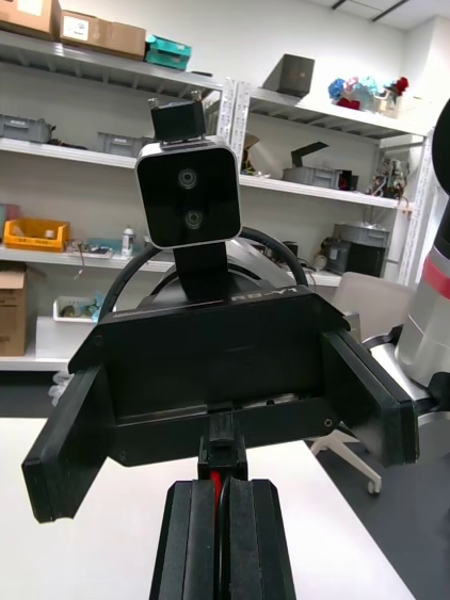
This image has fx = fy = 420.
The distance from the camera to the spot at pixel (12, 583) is 532 millimetres.
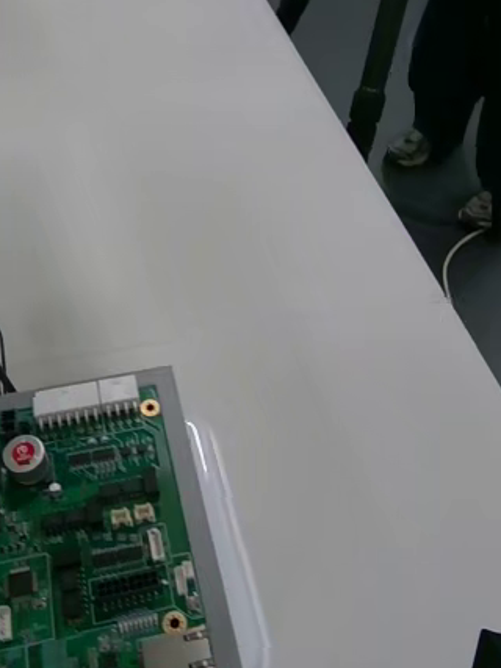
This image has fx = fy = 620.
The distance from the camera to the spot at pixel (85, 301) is 523 millimetres.
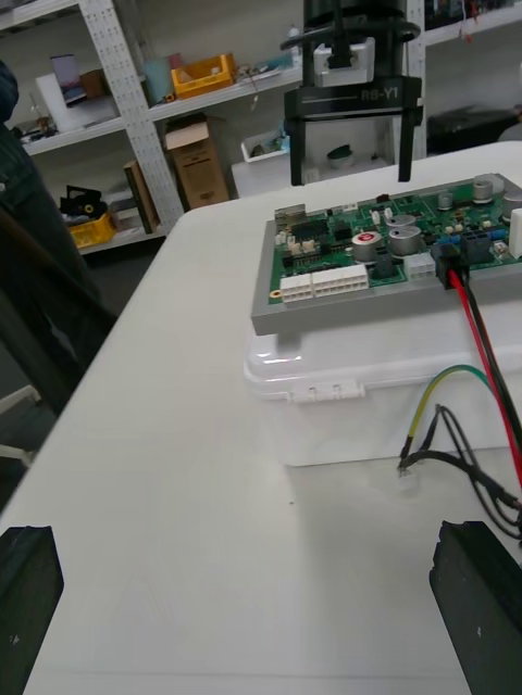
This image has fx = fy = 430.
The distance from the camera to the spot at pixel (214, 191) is 2602 millimetres.
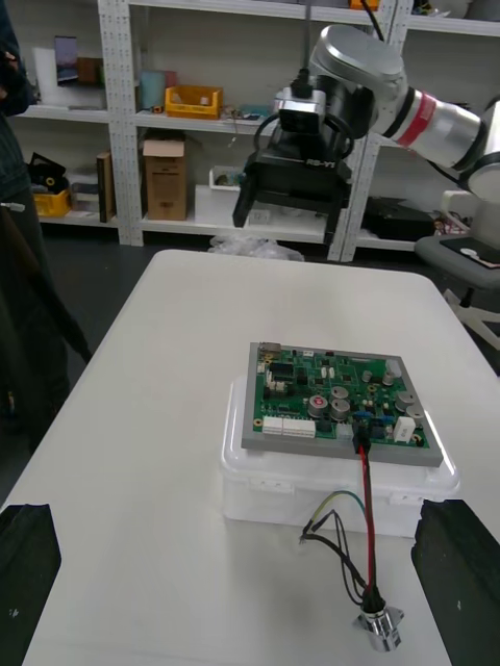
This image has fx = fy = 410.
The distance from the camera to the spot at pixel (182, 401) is 647 millimetres.
